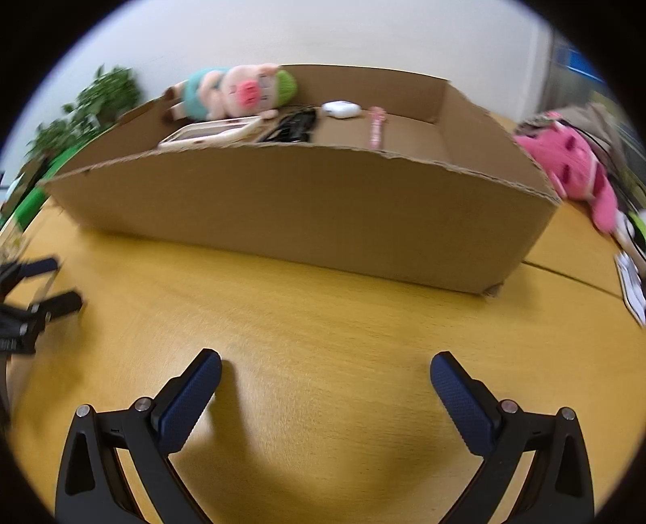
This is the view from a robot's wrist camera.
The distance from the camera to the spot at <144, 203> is 12.5 centimetres.
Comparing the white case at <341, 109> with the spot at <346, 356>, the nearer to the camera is the spot at <346, 356>.
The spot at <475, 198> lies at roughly 7.9 centimetres from the camera.
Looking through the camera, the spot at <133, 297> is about 13.5 centimetres away.
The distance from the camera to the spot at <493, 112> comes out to 55.3 centimetres.
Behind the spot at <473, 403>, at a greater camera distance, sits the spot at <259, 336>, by 5.6 centimetres.
